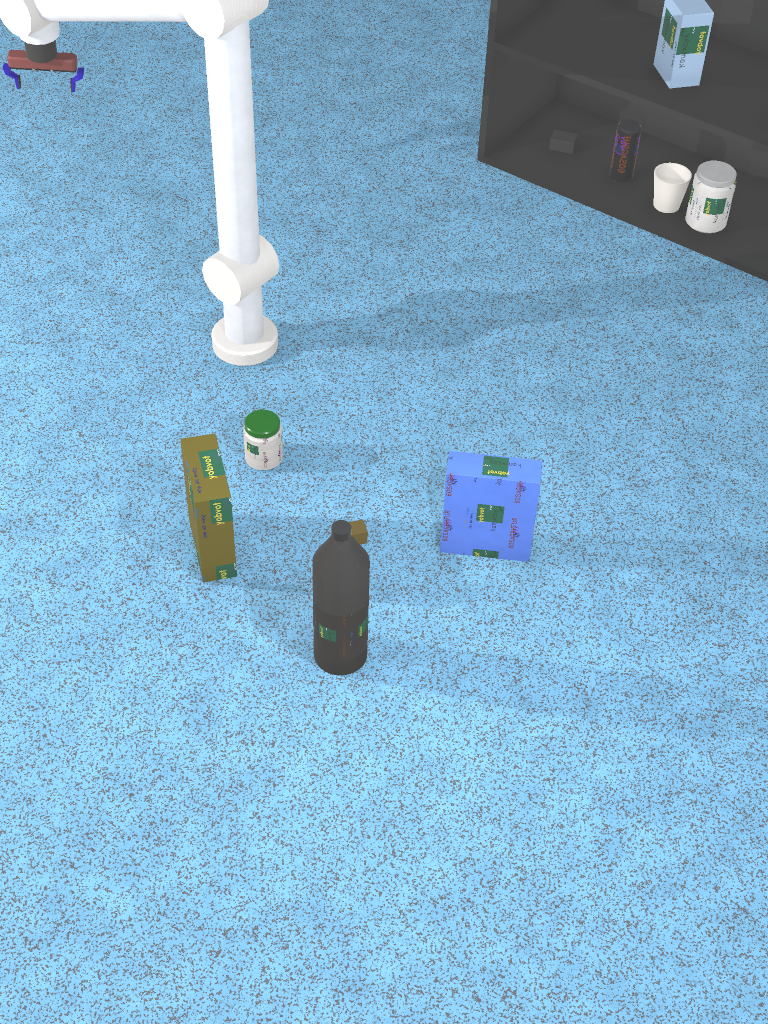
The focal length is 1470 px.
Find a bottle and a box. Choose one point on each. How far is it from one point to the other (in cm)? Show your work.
Bottle: at (340, 602), depth ≈ 224.1 cm
Box: at (490, 505), depth ≈ 246.0 cm
Offset in the image plane ≈ 28.7 cm
Depth offset = 246.0 - 224.1 = 21.9 cm
Distance = √(offset in the image plane² + depth offset²) = √(28.7² + 21.9²) = 36.1 cm
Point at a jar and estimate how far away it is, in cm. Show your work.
Pixel: (263, 440)
Opposite edges: (261, 410), (264, 469)
Apparent span = √((264 - 261)² + (469 - 410)²) = 59 px
True span ≈ 10.8 cm
Distance from the camera = focal length · true span / apparent span = 1470 · 10.8 / 59 = 269.1 cm
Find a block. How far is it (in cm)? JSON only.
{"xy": [359, 531], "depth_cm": 255.1}
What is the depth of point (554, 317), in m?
3.003
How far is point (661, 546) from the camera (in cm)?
258.6
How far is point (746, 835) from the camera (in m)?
2.199
